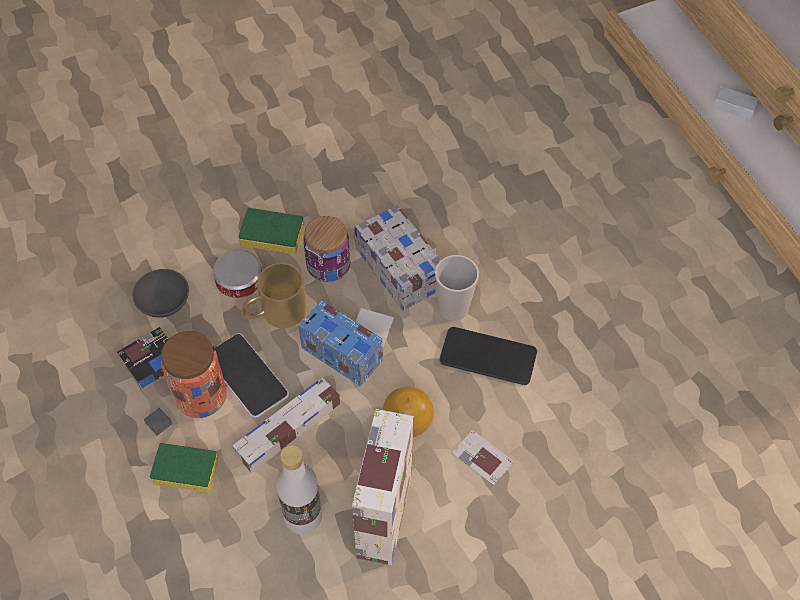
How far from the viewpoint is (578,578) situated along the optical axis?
163.6 centimetres

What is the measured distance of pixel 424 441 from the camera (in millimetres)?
1756

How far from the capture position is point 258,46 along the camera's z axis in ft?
7.32

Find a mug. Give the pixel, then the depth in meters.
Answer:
(279, 288), 1.896 meters

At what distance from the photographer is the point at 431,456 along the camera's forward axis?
68.59 inches

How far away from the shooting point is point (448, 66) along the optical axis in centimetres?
220.4

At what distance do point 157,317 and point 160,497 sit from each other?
0.33 metres

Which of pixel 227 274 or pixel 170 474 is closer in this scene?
pixel 170 474

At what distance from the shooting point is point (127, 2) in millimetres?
2298

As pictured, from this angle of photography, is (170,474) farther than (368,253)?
No

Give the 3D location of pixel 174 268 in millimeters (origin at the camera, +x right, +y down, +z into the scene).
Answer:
(-406, -57, 1934)

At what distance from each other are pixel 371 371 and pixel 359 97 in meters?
0.63

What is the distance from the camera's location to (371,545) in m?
1.59

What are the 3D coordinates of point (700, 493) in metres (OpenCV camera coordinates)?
(0.478, 0.308, 1.711)

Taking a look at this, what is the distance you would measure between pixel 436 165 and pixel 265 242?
37.2 centimetres

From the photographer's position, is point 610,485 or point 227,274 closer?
point 610,485

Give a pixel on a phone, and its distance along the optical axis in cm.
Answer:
(249, 376), 180.9 cm

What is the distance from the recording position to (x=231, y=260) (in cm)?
190.2

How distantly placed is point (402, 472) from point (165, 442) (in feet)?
1.48
